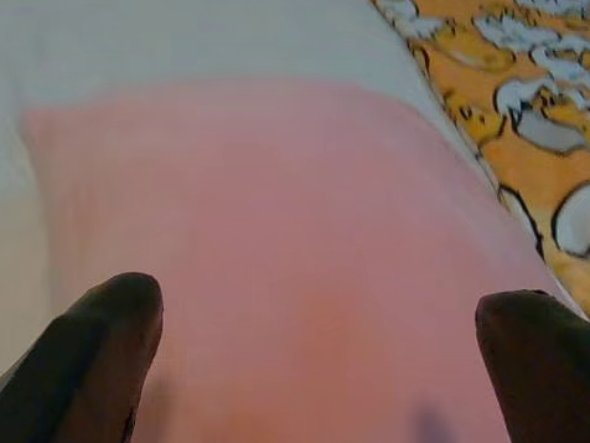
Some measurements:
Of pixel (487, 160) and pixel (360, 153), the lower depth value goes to pixel (360, 153).
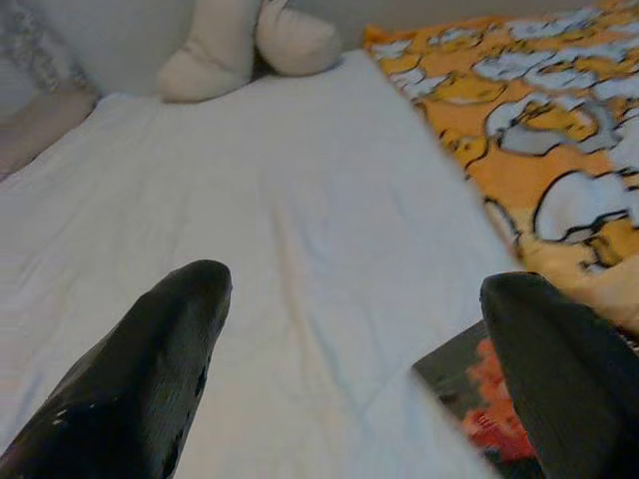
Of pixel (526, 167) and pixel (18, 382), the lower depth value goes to pixel (18, 382).
